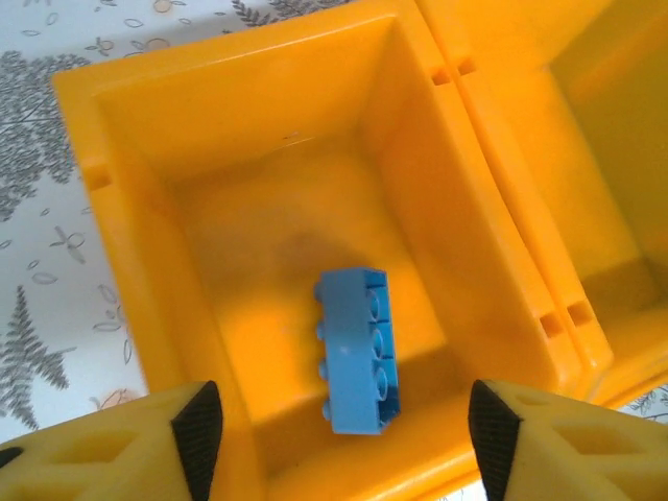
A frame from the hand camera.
What's the real length of the blue brick, longest dimension, in m? Roughly is fine.
=> approximately 0.06 m
